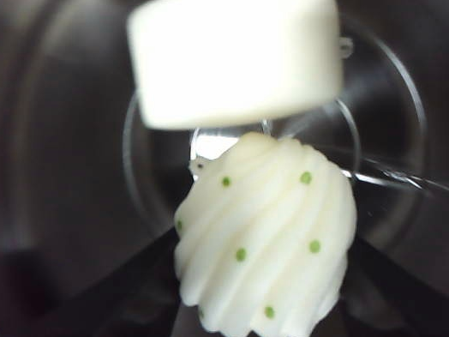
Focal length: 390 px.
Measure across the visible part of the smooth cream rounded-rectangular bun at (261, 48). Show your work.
Physical size ≈ 5.9 cm
Edges: (134, 67), (338, 38)
Apparent size = sqrt((338 - 134)^2 + (67 - 38)^2) = 206 px
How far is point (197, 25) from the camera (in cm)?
9.5
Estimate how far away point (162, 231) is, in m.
0.15
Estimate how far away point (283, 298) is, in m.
0.09
